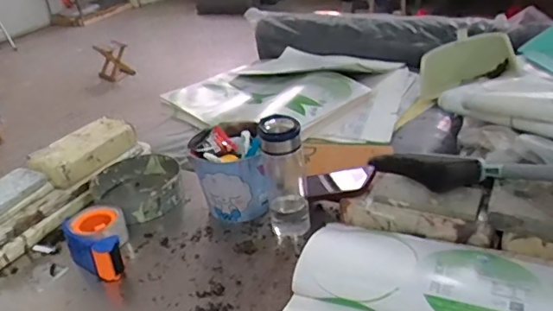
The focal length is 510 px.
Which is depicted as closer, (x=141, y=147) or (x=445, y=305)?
(x=445, y=305)

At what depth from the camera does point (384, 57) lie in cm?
153.8

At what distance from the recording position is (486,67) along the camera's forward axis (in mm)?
1320

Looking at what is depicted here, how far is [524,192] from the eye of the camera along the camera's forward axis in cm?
76.3

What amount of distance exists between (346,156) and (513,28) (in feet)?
2.837

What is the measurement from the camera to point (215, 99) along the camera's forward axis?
136.1 centimetres

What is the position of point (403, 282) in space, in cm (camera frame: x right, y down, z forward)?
(17.3, 17.5, 69.3)

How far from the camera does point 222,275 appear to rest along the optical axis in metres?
0.794

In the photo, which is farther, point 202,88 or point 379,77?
point 202,88

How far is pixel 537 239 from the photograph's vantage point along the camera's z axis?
2.365ft

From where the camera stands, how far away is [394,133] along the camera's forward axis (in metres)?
1.127

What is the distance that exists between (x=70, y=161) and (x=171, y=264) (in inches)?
12.27

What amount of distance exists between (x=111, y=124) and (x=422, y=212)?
0.670 m

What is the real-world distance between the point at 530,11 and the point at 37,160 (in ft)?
4.327

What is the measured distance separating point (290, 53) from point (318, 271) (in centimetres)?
109.8

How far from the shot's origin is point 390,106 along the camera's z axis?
1.216 meters

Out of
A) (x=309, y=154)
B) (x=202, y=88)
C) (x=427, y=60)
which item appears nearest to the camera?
(x=309, y=154)

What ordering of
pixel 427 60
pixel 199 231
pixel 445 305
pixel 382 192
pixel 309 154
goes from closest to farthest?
pixel 445 305, pixel 382 192, pixel 199 231, pixel 309 154, pixel 427 60

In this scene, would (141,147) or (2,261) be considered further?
(141,147)

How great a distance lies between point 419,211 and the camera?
792 mm

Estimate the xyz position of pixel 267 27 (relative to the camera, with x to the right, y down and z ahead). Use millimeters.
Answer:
(-30, -428, 1688)

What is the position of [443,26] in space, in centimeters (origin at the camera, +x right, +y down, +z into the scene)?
(48.0, -37.1, 145.3)

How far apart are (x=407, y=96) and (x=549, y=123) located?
0.442 metres
